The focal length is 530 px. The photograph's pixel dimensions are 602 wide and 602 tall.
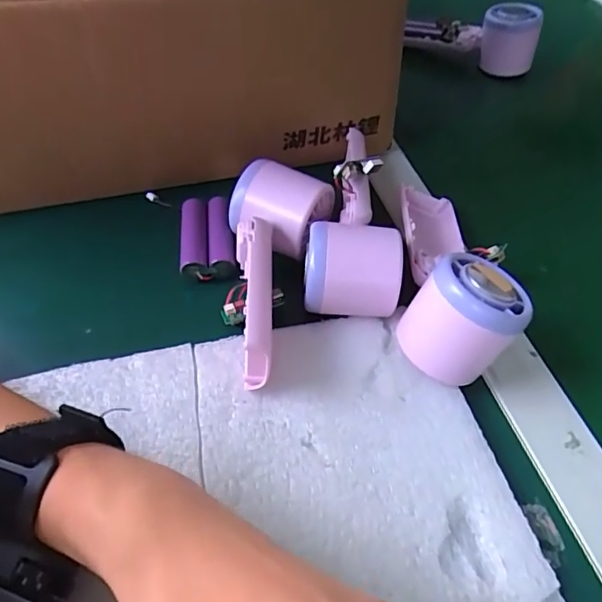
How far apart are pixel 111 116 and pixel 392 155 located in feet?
0.755

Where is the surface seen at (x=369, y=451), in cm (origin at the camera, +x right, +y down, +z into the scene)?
(3.5, 7.7, 27.2)

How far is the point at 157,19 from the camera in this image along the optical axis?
30.4 centimetres

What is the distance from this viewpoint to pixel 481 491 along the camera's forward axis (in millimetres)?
261

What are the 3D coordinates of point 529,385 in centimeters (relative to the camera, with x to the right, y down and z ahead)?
(13.6, 5.0, 31.7)

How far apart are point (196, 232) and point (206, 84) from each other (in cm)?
10.3

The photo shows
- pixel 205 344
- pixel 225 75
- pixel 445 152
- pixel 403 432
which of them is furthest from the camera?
pixel 445 152

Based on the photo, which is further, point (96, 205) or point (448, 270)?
point (96, 205)

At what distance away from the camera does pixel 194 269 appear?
34.6 centimetres

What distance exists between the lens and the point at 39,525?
188 mm

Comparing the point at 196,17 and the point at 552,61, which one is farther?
the point at 552,61

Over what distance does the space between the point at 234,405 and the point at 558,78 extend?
1066 mm

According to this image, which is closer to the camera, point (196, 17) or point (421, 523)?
point (421, 523)

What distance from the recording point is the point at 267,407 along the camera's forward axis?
288 millimetres

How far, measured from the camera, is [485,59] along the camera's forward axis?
22.50 inches

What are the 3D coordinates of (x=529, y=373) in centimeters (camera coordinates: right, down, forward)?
(13.8, 4.4, 32.1)

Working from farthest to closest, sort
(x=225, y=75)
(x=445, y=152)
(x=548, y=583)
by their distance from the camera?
1. (x=445, y=152)
2. (x=225, y=75)
3. (x=548, y=583)

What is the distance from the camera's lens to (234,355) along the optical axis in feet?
1.010

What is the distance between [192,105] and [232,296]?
152 mm

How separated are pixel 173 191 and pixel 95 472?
26.4 centimetres

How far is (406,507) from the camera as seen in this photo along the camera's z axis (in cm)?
25.6

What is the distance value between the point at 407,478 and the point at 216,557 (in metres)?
0.124

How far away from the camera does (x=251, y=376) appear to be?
0.284 m
